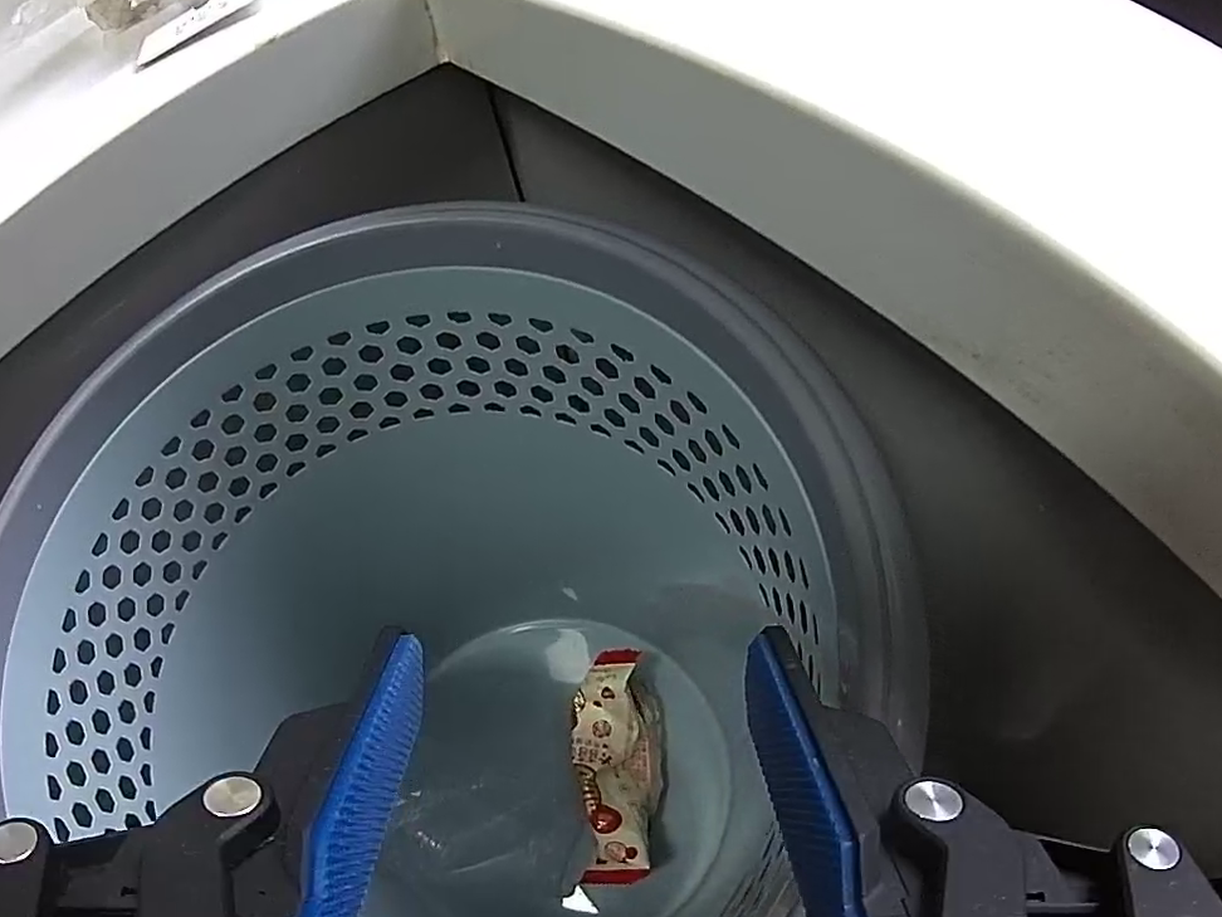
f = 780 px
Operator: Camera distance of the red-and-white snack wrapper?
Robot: about 36.8 cm
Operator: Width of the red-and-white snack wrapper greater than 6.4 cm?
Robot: nope
